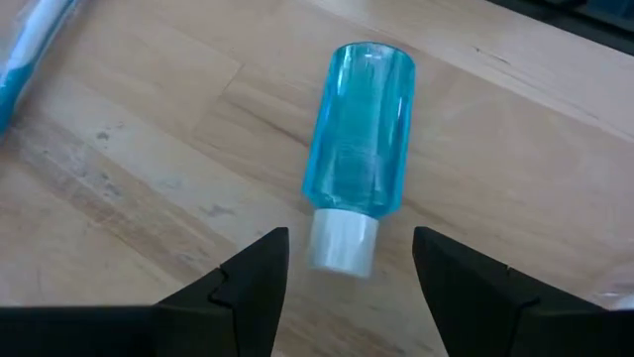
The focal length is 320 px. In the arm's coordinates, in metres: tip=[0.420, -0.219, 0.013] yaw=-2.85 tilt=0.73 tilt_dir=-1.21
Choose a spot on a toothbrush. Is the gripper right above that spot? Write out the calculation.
Toothbrush: pixel (43, 28)
Where the gripper would land: (349, 237)
Error right in the image: about -0.145 m
Error up in the image: about 0.104 m
Image right, in the arm's axes = (cos(yaw), sin(yaw)) = (cos(-2.85), sin(-2.85)) = (-0.958, -0.287)
Image up, in the arm's axes = (-sin(yaw), cos(yaw)) = (0.287, -0.958)
Move = error right * image right + error up * image up = -0.145 * (-0.958, -0.287) + 0.104 * (0.287, -0.958) = (0.169, -0.058) m
New position = tip + move = (0.420, -0.219) + (0.169, -0.058) = (0.589, -0.277) m
Length of the move = sqrt(0.169^2 + (-0.058)^2) = 0.179 m
Lined up (within 0.02 m)? 0.179 >= 0.02, so no
